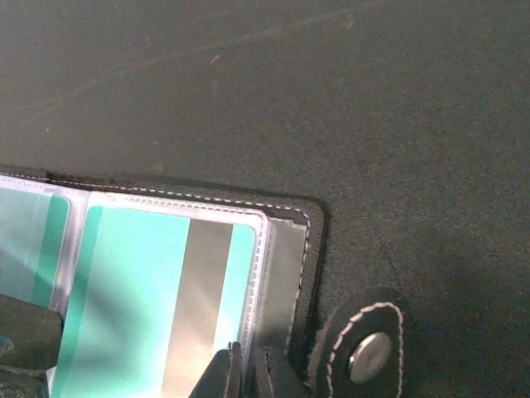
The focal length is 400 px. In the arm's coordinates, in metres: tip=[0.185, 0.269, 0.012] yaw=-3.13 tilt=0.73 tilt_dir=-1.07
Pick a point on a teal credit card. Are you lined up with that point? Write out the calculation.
Teal credit card: pixel (157, 296)
Where the gripper would land if lowered straight down: (248, 370)
Offset right in the picture ≈ -0.025 m
Offset up in the picture ≈ 0.017 m
Picture right, in the arm's axes = (cos(yaw), sin(yaw)) = (cos(-3.13), sin(-3.13)) = (-1.000, -0.012)
Picture up, in the arm's axes = (-sin(yaw), cos(yaw)) = (0.012, -1.000)
Move = offset right × picture right + offset up × picture up = -0.025 × (-1.000, -0.012) + 0.017 × (0.012, -1.000) = (0.025, -0.017) m
Goal = tip + move = (0.185, 0.269) + (0.025, -0.017) = (0.210, 0.252) m
Distance to move = √(0.025² + (-0.017)²) = 0.030 m
Lined up (within 0.02 m)? 0.030 ≥ 0.02, so no
